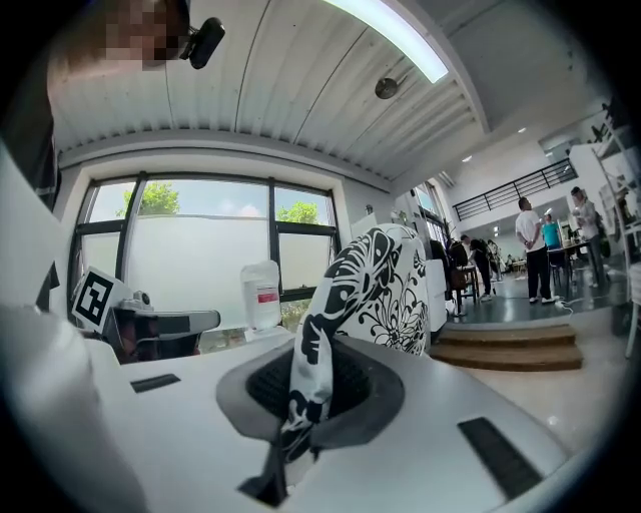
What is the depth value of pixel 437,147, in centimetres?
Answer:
158.2 cm.
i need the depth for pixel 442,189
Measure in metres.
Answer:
4.774 m.
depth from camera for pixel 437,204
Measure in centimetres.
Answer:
494.6 cm.
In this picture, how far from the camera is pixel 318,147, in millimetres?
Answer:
1721 mm.
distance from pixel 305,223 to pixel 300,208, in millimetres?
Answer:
260 mm.
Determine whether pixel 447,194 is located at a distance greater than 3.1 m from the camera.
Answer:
Yep.
